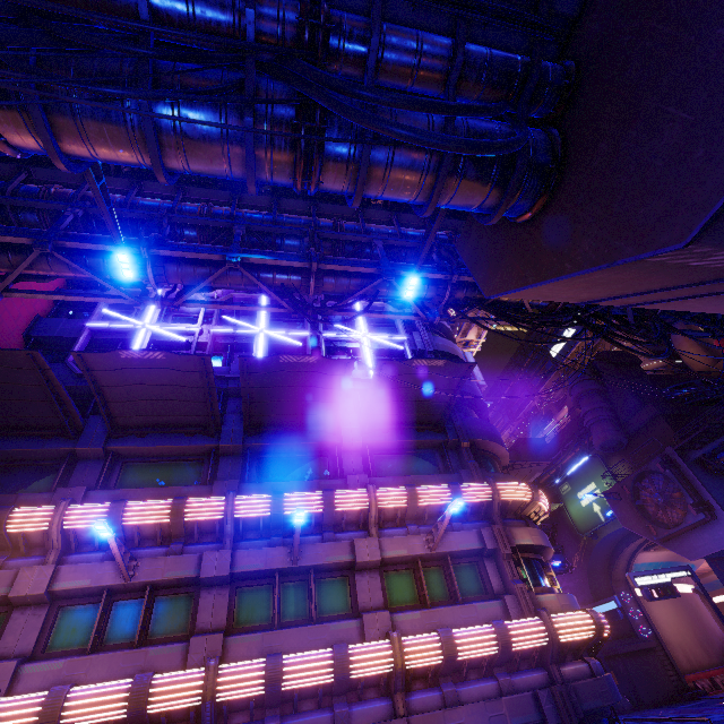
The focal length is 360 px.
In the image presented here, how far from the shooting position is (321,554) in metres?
12.5

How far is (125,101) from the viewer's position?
5.55 meters

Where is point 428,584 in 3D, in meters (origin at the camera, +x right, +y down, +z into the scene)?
(2.39, 8.04, 13.09)

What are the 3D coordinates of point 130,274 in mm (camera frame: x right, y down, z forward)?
(-6351, -2407, 9938)

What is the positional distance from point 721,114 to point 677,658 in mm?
50559

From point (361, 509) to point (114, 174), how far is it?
15366 mm

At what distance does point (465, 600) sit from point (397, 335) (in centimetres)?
1284

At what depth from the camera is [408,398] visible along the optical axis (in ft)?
51.3

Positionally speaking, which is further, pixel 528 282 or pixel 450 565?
pixel 450 565

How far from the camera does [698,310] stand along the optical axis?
11.0m

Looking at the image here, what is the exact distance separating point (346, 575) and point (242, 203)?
14.6 m

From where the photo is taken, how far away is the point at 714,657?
119ft

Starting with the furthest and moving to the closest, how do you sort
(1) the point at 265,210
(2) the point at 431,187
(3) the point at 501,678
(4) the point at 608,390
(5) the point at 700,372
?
1. (5) the point at 700,372
2. (4) the point at 608,390
3. (1) the point at 265,210
4. (3) the point at 501,678
5. (2) the point at 431,187

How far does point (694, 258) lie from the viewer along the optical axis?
5.72 meters

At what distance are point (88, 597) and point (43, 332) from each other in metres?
12.4

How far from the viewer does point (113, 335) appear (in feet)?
57.7

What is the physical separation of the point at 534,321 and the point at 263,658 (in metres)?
14.8

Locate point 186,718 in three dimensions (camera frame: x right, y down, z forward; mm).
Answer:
(-4609, 9351, 9484)

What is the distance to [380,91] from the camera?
206 inches

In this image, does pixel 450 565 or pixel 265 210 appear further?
pixel 265 210

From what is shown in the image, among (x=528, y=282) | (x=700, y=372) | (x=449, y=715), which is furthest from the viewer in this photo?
(x=700, y=372)

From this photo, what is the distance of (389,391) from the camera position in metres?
15.1

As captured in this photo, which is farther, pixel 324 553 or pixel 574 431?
pixel 574 431
